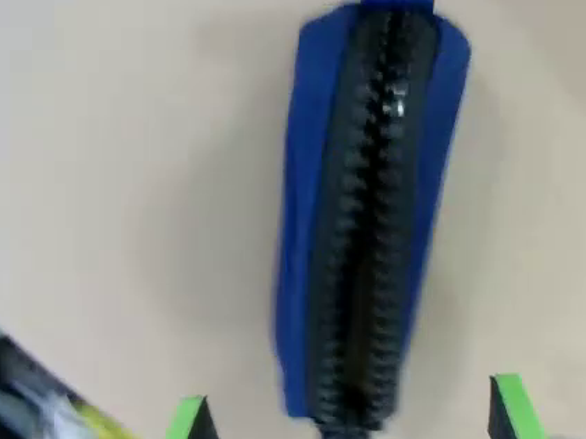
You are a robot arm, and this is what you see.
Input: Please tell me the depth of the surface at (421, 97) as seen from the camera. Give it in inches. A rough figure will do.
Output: 7 in
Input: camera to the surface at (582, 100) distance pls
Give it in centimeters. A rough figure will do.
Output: 26 cm
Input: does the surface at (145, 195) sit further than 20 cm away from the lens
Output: yes
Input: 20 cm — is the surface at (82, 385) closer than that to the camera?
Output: no
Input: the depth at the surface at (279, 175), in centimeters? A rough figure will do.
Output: 28 cm
